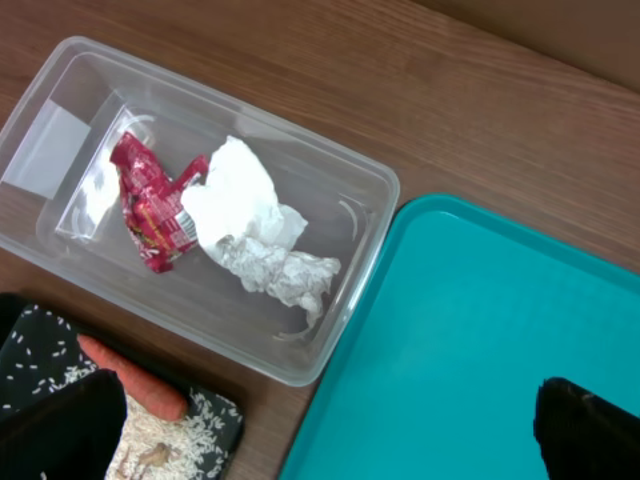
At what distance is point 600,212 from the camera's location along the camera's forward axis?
0.431m

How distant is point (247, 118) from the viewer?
0.386 m

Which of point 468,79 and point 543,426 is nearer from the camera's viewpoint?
point 543,426

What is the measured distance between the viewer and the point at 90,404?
84mm

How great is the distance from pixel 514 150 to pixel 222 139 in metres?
0.304

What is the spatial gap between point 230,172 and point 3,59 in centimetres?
31.2

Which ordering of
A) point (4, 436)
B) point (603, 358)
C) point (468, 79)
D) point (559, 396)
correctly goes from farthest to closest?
point (468, 79), point (603, 358), point (559, 396), point (4, 436)

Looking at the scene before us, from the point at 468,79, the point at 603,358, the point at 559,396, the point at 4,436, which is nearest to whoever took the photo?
the point at 4,436

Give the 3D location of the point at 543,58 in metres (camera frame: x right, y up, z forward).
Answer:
(0.242, 0.197, 0.459)

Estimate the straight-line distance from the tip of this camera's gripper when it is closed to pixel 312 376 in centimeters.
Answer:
28.5

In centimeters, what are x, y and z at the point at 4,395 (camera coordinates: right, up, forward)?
(-31.3, -15.4, 43.5)

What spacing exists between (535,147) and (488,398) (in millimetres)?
259

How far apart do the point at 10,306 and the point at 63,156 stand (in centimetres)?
16.0

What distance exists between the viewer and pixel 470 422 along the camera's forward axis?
0.406 meters

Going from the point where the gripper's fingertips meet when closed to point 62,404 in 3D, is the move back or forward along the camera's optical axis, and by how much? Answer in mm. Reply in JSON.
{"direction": "back", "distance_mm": 19}

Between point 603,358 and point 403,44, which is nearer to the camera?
point 603,358

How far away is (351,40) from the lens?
473 millimetres

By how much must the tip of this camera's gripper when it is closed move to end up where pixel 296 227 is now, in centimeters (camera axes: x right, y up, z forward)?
(-2.5, 4.7, 33.2)

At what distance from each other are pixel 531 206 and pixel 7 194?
49.0 cm

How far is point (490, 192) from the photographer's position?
0.440m

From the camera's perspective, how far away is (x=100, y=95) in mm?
435

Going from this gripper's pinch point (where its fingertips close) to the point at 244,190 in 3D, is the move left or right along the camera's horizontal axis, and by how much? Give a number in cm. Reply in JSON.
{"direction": "left", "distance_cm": 7.2}

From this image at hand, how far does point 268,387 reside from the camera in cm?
42.3

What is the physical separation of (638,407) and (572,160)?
0.816ft

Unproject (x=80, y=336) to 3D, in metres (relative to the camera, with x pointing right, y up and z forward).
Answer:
(-0.233, -0.094, 0.427)

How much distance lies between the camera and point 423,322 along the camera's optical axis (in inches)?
16.61

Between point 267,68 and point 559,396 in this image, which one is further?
point 267,68
